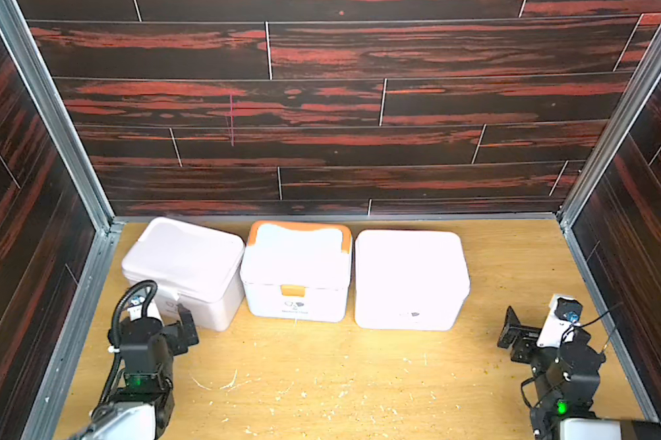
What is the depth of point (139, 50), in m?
0.901
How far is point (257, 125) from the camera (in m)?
1.031
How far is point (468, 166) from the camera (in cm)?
112.9
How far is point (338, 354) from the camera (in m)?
0.990
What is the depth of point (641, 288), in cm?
98.3
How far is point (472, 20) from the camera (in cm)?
85.9
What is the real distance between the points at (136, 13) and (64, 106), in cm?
28.5
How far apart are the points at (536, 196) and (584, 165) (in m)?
0.124
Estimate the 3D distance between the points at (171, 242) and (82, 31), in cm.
41.5
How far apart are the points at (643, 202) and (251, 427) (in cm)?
89.5
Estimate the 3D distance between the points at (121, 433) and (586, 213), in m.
1.157
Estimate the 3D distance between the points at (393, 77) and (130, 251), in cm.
62.2
